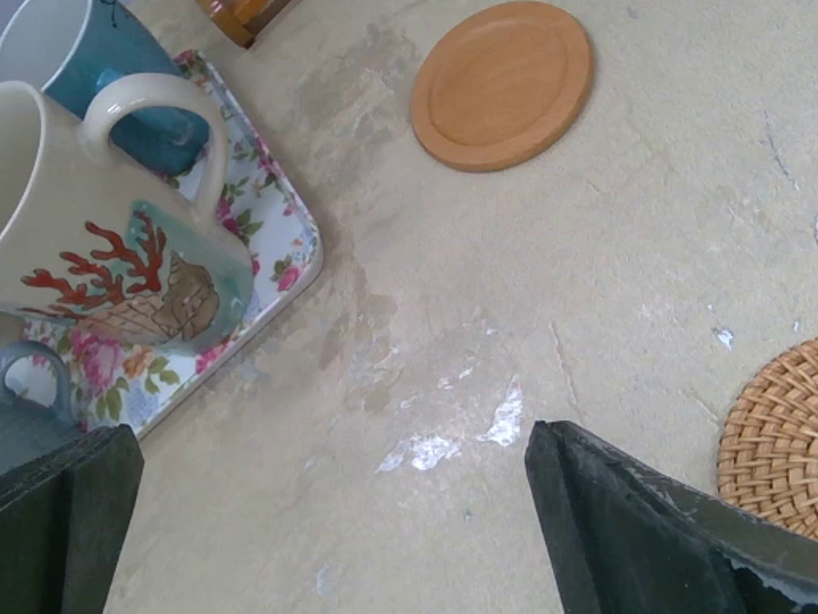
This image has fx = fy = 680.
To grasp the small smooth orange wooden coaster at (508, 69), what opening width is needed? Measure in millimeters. Just about 89 millimetres.
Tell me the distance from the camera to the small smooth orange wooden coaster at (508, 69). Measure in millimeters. The depth is 322 millimetres.
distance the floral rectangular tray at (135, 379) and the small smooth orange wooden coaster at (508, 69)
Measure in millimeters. Looks like 260 millimetres.
